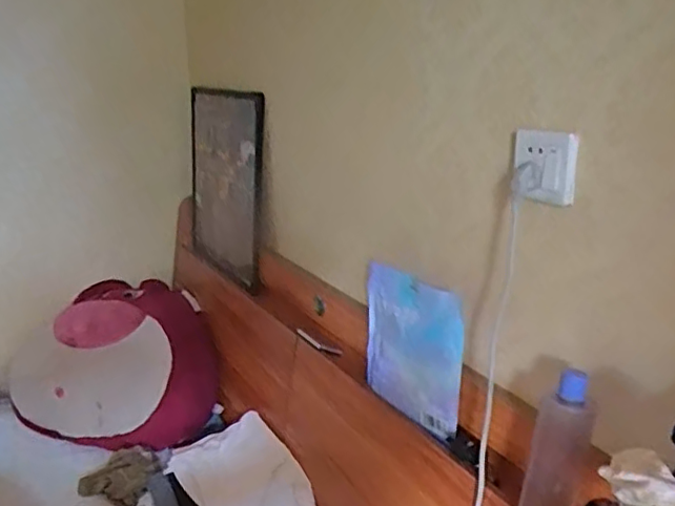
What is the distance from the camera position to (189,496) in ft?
4.421

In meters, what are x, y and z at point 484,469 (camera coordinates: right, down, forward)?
(0.198, 0.294, 0.853)

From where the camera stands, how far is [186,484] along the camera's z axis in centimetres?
137.3

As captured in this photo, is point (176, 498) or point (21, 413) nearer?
point (176, 498)

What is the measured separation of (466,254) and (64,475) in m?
1.159

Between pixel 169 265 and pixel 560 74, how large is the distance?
1683mm

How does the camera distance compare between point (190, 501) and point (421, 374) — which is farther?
point (190, 501)

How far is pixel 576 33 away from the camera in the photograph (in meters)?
0.684

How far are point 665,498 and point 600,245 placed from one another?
308mm

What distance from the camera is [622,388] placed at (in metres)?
0.735

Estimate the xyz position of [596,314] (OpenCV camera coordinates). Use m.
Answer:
(0.313, 0.074, 0.762)

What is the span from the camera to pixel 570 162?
735mm

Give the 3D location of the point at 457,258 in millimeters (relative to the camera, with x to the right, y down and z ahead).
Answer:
(181, 9, 949)

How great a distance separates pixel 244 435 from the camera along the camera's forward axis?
1425mm

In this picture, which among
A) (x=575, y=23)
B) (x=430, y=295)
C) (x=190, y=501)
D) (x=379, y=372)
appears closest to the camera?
(x=575, y=23)

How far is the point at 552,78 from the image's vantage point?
2.443 feet

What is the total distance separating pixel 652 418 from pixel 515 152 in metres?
0.345

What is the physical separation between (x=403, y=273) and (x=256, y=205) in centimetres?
90.2

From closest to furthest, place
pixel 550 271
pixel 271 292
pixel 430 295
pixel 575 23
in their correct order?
pixel 575 23
pixel 550 271
pixel 430 295
pixel 271 292

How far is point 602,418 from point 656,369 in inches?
3.71

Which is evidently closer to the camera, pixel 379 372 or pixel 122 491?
pixel 379 372

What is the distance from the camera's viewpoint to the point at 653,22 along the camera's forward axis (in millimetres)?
641

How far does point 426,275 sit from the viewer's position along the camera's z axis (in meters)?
0.982
